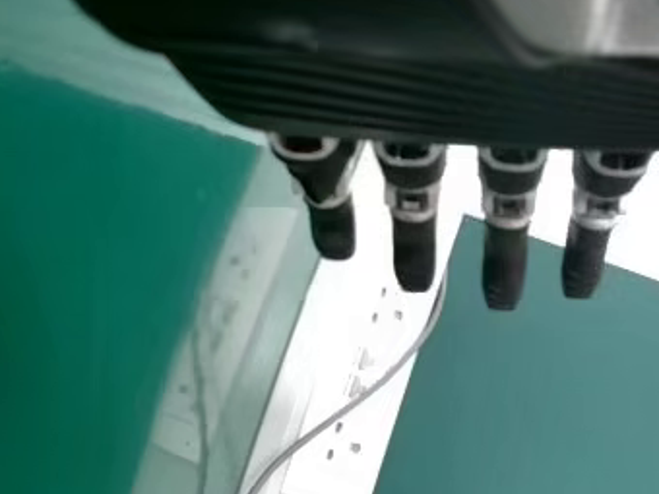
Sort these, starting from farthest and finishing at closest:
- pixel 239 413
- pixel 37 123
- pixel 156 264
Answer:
1. pixel 239 413
2. pixel 156 264
3. pixel 37 123

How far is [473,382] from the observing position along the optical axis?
56.8 cm

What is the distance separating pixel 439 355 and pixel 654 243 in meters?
0.216

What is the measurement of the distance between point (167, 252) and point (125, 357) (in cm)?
4.2

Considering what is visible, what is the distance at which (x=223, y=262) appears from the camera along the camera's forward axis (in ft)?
1.165

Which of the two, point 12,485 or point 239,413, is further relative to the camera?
point 239,413

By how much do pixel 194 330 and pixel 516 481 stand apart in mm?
323

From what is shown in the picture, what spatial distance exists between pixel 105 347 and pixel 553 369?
417 mm

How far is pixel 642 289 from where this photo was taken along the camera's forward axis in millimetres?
600

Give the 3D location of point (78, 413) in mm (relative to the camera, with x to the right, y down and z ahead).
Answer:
(-80, 51, 234)

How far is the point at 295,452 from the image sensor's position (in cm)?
53.0

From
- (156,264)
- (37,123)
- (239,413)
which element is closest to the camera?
(37,123)

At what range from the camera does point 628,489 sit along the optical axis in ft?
1.800

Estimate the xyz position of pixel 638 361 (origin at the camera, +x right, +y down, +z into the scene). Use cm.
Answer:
(24.9, 9.2, 58.0)

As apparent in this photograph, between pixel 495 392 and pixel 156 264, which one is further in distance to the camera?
pixel 495 392

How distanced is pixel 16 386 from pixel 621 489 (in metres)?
0.496

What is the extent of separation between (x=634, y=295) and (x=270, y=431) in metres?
0.316

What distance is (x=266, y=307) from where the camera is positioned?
0.460 m

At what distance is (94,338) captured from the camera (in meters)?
0.235

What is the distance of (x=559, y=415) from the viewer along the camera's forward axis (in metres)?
0.564

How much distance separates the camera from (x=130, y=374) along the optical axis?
27.4cm

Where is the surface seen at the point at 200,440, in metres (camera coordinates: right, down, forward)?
(-0.067, 0.097, 0.379)

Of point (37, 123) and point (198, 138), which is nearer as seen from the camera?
point (37, 123)
